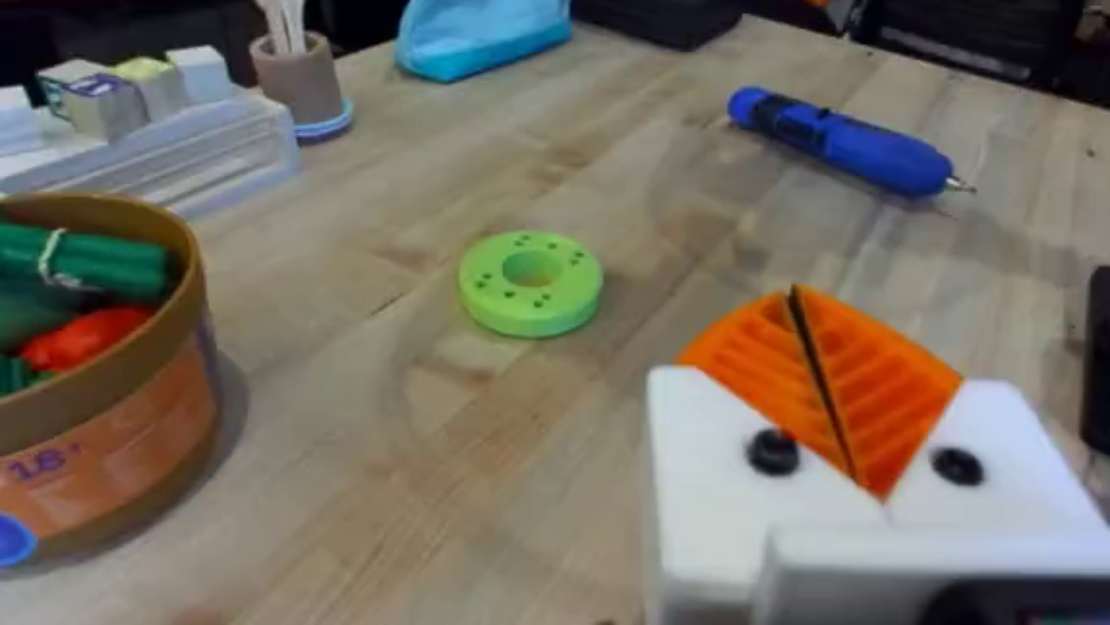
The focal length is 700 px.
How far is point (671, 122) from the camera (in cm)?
67.1
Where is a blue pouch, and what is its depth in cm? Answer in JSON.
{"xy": [488, 14], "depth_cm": 70.8}
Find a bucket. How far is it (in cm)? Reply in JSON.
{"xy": [109, 430], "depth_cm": 25.6}
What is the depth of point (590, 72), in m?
0.747
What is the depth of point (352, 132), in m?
0.593
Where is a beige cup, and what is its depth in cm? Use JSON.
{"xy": [298, 82], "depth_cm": 54.4}
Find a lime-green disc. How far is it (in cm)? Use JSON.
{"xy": [530, 273], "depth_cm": 45.4}
